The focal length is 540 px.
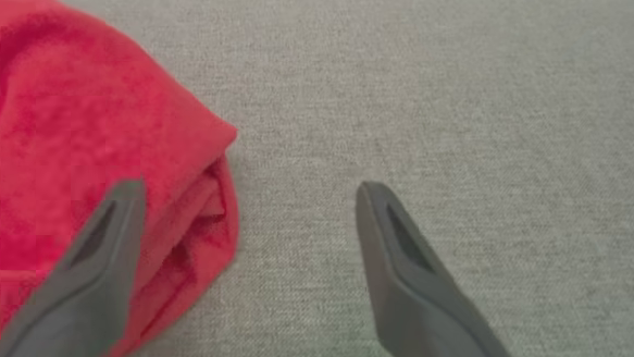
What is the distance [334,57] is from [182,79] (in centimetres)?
7.3

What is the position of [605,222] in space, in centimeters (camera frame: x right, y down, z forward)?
(9.6, 1.4, 19.8)

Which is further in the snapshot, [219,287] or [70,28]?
[219,287]

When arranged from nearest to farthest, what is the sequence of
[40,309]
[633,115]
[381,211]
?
[40,309], [381,211], [633,115]

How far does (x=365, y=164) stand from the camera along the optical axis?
20.4cm

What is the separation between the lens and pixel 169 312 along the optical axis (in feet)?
0.497

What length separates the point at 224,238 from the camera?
16.7 cm

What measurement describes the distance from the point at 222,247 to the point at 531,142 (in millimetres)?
130

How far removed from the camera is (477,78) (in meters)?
0.250

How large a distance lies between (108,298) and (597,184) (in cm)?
18.5

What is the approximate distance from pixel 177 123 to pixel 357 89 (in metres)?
0.120

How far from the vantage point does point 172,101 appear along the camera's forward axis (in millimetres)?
133

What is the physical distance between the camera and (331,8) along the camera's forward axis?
0.963 feet

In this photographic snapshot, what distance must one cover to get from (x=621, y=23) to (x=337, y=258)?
0.748 feet

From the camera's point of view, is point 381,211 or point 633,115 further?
point 633,115

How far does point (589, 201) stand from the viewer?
204 millimetres

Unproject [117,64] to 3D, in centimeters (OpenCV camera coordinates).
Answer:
(-4.9, -2.7, 12.4)

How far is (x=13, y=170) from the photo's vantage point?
11.2 cm

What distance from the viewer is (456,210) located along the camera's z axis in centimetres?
19.4

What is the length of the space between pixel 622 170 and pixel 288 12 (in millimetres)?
170

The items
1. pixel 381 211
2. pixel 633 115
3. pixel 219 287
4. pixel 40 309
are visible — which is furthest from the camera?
pixel 633 115

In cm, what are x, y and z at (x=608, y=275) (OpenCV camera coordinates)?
(8.9, 2.9, 18.4)

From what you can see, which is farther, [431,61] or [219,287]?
[431,61]
